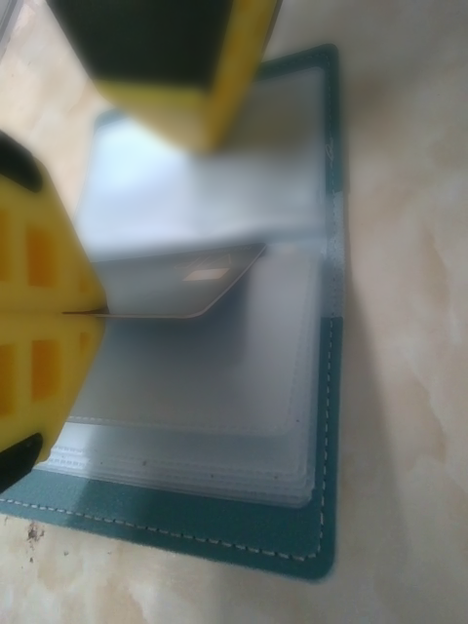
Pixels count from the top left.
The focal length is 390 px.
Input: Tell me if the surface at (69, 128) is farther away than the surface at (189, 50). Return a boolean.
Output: true
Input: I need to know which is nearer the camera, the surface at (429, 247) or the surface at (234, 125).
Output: the surface at (429, 247)
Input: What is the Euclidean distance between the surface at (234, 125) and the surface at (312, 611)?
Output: roughly 148 millimeters
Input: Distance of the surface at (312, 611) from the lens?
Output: roughly 89 millimeters
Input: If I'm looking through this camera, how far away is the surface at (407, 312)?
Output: roughly 100 millimeters
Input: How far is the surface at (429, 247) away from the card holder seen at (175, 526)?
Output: roughly 103 millimeters
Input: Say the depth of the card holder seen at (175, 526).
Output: roughly 105 millimeters
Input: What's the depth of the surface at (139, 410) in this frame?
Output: roughly 118 millimeters
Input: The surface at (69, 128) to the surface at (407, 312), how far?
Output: roughly 175 millimeters
